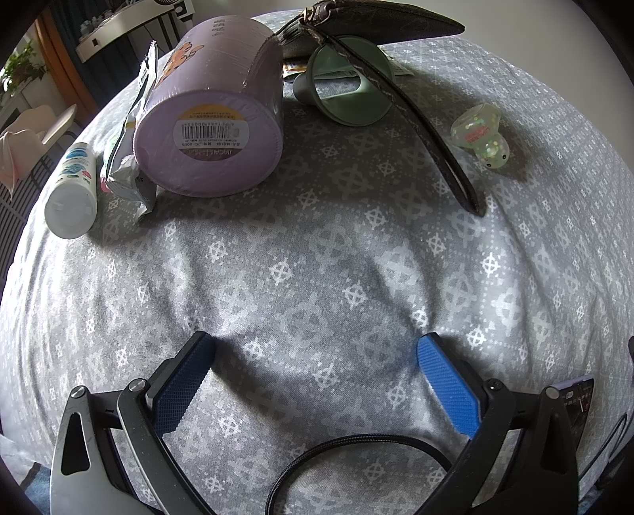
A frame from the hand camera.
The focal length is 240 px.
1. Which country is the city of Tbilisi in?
Tbilisi is in Georgia, where it is the capital.
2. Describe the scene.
A table covered with a patterned grey cloth has several household items gathered towards its far side, including a large cylindrical pack, a white bottle, a green cup-like item and a dark item with a strap. Two gripper fingers reach in from the bottom of the view, with a black cable between them. A white chair and a plant are visible in the background.
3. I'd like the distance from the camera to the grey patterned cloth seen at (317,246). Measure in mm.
141
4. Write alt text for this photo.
A gripper faces a cloth-covered table with assorted household items on it.
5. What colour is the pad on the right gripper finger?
Bright blue
